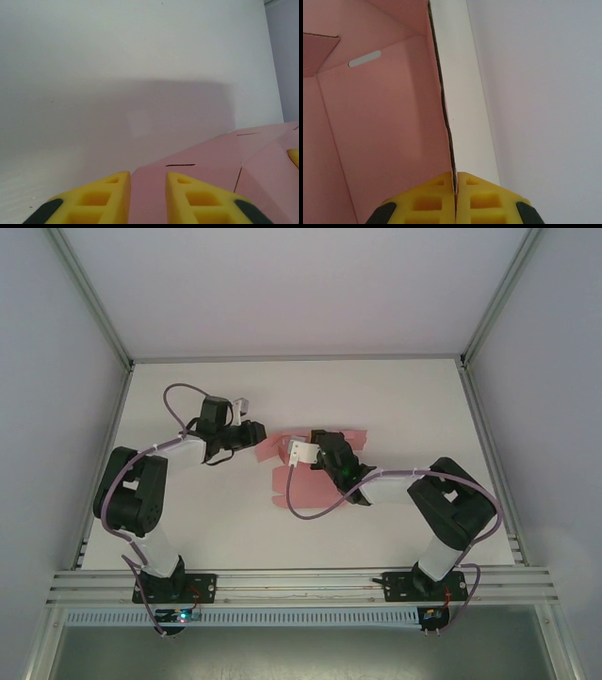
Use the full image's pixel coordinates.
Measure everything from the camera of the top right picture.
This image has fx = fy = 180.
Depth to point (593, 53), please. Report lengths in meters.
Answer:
0.367
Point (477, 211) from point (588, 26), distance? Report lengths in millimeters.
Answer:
452
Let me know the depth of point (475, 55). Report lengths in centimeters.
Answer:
43.0
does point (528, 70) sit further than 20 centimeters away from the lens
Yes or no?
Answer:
yes
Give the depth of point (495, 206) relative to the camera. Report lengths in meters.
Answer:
0.069
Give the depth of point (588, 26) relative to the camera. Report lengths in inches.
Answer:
14.3
